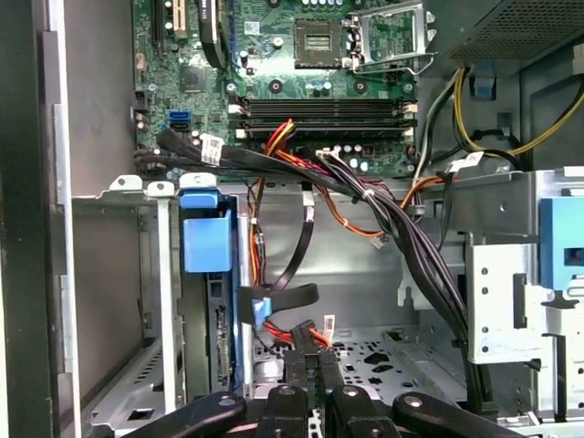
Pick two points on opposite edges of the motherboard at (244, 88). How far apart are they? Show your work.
True size ≈ 24.2 cm
Endpoints: (136, 88), (414, 88)
Size in pixels = 414 - 136 = 278 px
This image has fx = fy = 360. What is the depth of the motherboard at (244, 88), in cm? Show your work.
Distance = focal length × true size / size in pixels = 360 × 24.2 / 278 = 31.3 cm
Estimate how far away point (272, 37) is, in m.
0.313
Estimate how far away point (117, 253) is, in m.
0.269
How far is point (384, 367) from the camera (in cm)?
27.7
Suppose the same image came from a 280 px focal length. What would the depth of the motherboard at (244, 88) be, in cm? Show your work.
Distance = focal length × true size / size in pixels = 280 × 24.2 / 278 = 24.4 cm
